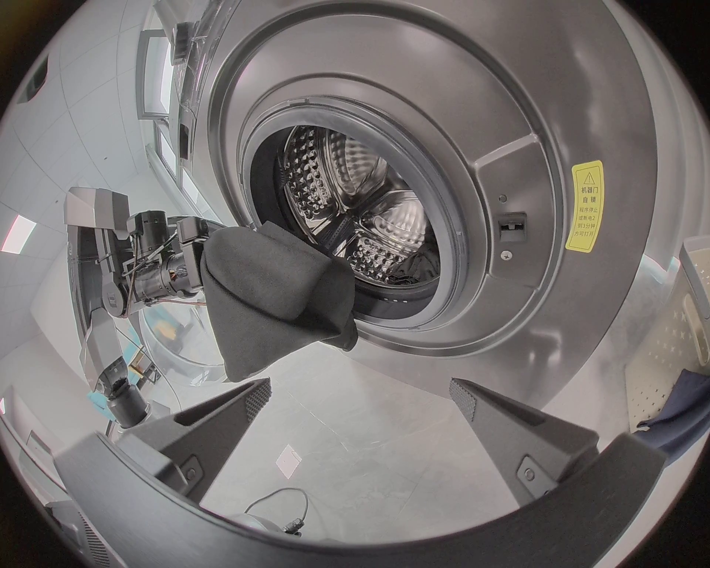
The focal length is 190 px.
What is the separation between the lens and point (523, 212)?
88 mm

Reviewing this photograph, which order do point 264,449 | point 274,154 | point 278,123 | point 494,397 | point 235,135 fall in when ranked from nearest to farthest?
1. point 494,397
2. point 278,123
3. point 235,135
4. point 274,154
5. point 264,449

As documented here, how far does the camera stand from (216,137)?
18.1 centimetres

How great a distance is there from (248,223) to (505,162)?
15.45 inches

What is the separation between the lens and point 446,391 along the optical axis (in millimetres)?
375

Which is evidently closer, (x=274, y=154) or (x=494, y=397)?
(x=494, y=397)

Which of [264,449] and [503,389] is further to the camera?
[264,449]

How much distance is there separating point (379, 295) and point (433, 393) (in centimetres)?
32.8

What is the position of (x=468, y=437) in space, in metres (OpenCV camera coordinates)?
(0.258, 0.353, 0.323)

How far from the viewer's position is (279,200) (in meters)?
0.311

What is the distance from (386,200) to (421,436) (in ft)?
1.988

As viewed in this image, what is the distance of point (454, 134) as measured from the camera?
0.084 m

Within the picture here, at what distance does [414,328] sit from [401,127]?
231 mm

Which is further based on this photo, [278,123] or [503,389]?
[503,389]

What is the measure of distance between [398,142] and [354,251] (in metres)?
0.453

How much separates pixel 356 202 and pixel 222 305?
0.473 metres

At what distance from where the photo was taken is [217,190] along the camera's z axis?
288 millimetres

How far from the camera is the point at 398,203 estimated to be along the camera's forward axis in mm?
462

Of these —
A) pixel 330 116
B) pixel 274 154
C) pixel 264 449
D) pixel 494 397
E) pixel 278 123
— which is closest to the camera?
pixel 494 397

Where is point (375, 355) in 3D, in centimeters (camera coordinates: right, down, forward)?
(4.8, 17.6, 44.7)

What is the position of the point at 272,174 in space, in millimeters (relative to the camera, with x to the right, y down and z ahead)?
(-125, -165, 253)

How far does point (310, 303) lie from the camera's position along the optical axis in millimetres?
201

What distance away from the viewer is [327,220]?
1.762 ft
